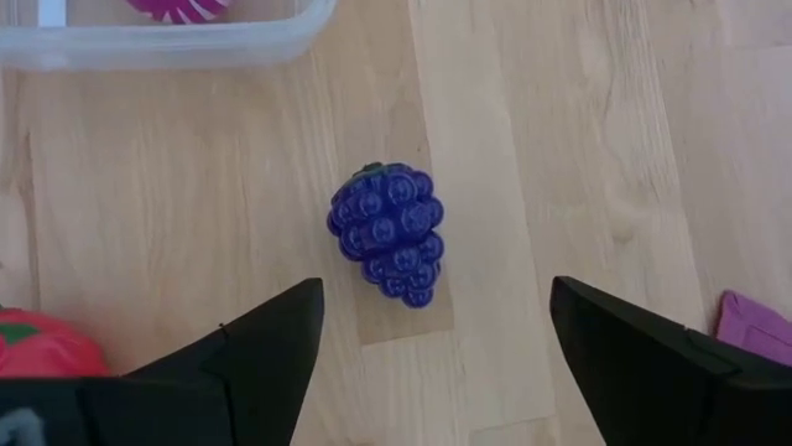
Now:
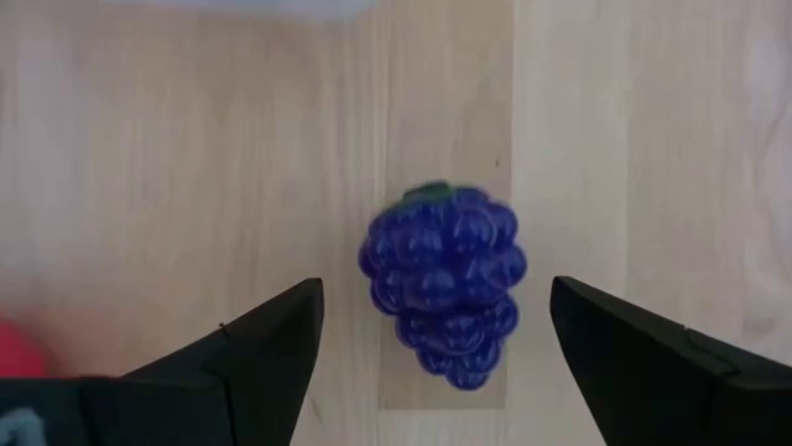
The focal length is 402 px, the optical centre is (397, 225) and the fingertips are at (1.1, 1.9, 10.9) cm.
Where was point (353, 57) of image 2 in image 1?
[301, 87]
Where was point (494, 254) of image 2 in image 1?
[418, 203]
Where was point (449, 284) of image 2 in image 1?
[391, 227]
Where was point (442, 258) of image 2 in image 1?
[383, 210]
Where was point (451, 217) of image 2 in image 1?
[385, 183]
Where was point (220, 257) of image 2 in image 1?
[221, 253]
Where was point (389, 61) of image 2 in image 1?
[328, 85]
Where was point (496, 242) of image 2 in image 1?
[418, 194]
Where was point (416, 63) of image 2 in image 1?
[348, 84]
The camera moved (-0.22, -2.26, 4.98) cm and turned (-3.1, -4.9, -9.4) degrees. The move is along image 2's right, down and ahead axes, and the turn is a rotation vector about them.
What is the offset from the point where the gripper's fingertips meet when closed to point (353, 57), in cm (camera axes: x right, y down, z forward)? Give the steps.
In image 1: (301, 87)
Lens distortion: small
Corrected for the turn = (301, 87) rotated by (3.1, 4.9, 9.4) degrees = (361, 53)
Parallax in x = 361 − 353 = 8 px, too small to triangulate
Depth by eye ≈ 15.1 cm
Right of the camera = (x − centre x) × depth / focal length = (353 − 397) × 15.1 / 402 = -1.7 cm
Down from the camera = (y − centre y) × depth / focal length = (57 − 225) × 15.1 / 402 = -6.3 cm
From the fingertips = (right, down, depth) − fingertips = (-1.7, -6.3, 15.1) − (1.1, 1.9, 10.9) = (-2.8, -8.2, 4.2) cm
Between the fingers? no
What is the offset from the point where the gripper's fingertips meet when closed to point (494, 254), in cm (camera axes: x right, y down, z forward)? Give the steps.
In image 1: (418, 203)
Lens distortion: small
Corrected for the turn = (418, 203) rotated by (3.1, 4.9, 9.4) degrees = (458, 188)
Parallax in y = 188 − 254 = -66 px
Pixels from centre = 188 − 225 = -37 px
Depth = (focal length × move down − pixels from centre × move ahead) / parallax = (402 × (-2.26) − (-37) × 4.98) / (-66) = (-908.52 − (-184.26)) / (-66) = -724.26 / (-66) = 11.0 cm
Right of the camera = (x − centre x) × depth / focal length = (494 − 397) × 11.0 / 402 = 2.7 cm
Down from the camera = (y − centre y) × depth / focal length = (254 − 225) × 11.0 / 402 = 0.8 cm
From the fingertips = (right, down, depth) − fingertips = (2.7, 0.8, 11.0) − (1.1, 1.9, 10.9) = (1.6, -1.1, 0.1) cm
Between the fingers? yes
